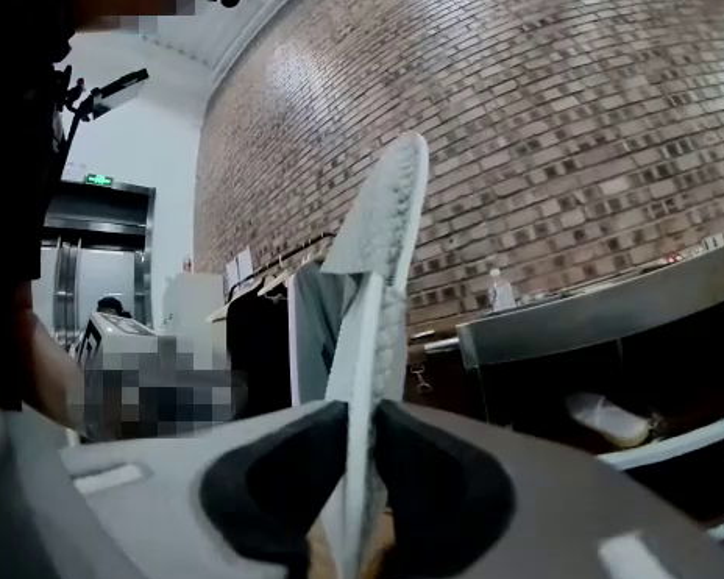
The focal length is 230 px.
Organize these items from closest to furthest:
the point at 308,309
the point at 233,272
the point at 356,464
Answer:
the point at 356,464
the point at 308,309
the point at 233,272

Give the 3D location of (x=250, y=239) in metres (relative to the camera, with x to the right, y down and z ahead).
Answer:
(-0.887, -0.396, 1.750)

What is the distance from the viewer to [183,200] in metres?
2.62

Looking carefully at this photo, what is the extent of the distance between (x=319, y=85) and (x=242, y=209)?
116.6 centimetres

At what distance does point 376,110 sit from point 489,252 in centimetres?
94.7

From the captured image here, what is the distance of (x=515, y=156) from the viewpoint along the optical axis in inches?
28.22

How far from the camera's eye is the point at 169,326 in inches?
73.20

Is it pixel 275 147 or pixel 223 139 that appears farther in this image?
pixel 223 139

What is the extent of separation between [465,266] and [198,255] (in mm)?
2916

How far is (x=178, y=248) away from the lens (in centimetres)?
252.2

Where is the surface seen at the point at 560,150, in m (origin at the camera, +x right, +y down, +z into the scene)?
(0.713, -0.498, 0.619)

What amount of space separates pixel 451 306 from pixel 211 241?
247.9cm

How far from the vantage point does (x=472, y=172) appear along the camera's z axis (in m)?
0.82

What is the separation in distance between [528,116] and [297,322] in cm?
113.5

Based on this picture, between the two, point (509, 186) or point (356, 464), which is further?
point (509, 186)

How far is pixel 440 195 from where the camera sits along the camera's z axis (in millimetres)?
893

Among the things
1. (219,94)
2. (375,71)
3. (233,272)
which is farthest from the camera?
(219,94)

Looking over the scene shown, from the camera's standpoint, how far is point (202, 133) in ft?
9.58

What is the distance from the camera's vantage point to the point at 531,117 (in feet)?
2.18

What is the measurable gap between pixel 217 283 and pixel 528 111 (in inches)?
98.26

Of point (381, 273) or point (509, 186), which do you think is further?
point (509, 186)

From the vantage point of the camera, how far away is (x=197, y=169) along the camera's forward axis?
280.9 centimetres

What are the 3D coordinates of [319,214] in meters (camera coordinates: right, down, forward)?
(-0.245, -0.427, 1.294)
